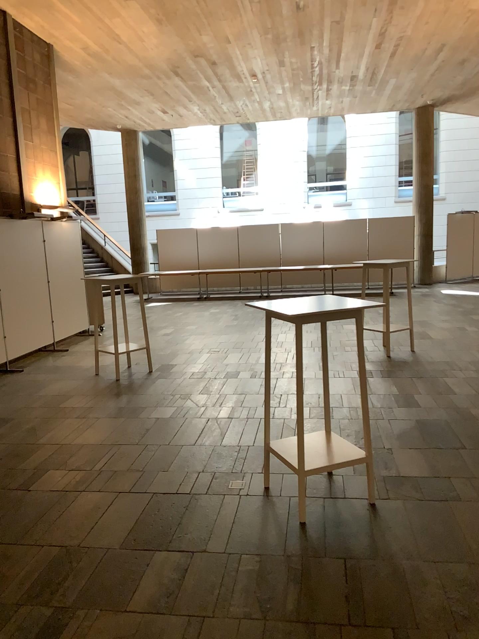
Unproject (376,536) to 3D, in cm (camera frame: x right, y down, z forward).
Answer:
(72, 116, 275)

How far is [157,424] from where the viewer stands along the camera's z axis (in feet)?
14.9

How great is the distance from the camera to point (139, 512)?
3111 millimetres

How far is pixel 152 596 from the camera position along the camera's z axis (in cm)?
237

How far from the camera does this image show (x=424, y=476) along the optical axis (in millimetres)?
3367

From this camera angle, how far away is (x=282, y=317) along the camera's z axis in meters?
2.93

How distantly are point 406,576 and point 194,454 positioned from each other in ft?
6.04

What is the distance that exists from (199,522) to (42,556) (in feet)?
2.72

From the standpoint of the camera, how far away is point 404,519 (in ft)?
9.51

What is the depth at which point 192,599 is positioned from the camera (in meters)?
2.34

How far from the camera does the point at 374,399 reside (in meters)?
4.93

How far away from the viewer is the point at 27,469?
12.2ft

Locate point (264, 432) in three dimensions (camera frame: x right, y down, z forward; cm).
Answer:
(16, 73, 326)

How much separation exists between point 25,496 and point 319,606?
1995mm

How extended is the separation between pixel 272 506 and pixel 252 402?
1.88 meters

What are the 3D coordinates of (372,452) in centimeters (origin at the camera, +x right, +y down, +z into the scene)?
(94, 99, 376)
